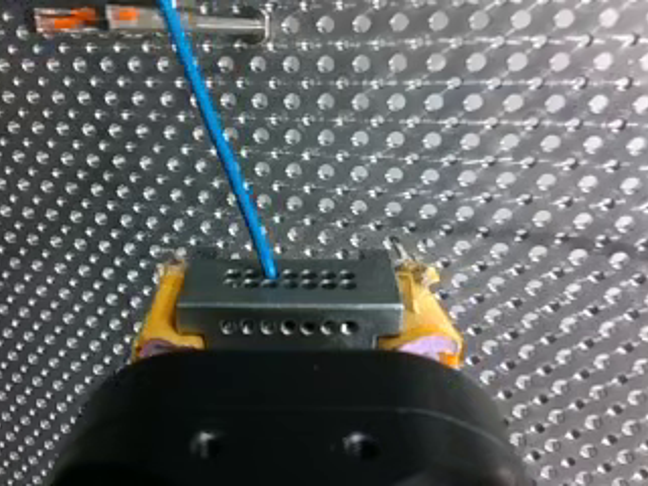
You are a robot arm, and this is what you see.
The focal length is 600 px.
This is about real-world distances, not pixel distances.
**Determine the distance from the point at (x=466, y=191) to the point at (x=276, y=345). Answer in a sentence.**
distance from the point at (x=466, y=191) to the point at (x=276, y=345) is roughly 249 mm

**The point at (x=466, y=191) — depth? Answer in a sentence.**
The point at (x=466, y=191) appears at a camera distance of 343 mm.

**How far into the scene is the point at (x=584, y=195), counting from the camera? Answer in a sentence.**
From the lens, the point at (x=584, y=195) is about 329 mm away.

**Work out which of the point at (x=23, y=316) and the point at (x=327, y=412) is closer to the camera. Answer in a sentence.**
Comparing the point at (x=23, y=316) with the point at (x=327, y=412), the nearer to the camera is the point at (x=327, y=412).

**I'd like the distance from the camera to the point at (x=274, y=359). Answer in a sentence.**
In this image, the depth of the point at (x=274, y=359) is roughly 85 mm.

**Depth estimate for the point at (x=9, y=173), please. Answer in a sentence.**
From where the picture was taken, the point at (x=9, y=173) is about 420 mm away.

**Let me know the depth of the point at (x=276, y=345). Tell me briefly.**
The point at (x=276, y=345) sits 116 mm from the camera.

